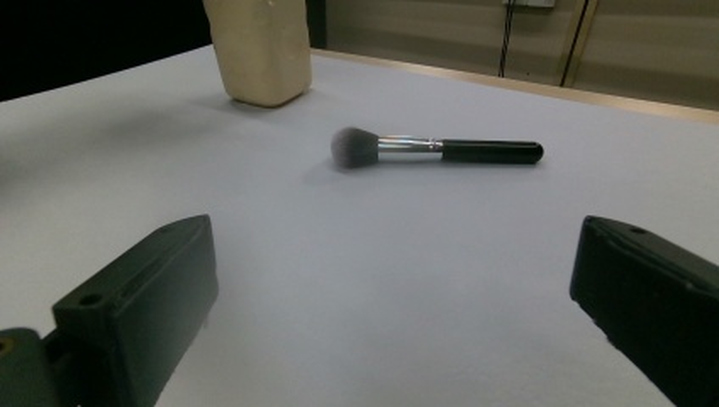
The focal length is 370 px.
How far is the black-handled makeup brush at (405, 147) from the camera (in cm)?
28.5
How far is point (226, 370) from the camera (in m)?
0.163
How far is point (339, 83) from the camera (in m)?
0.453
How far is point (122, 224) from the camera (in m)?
0.247
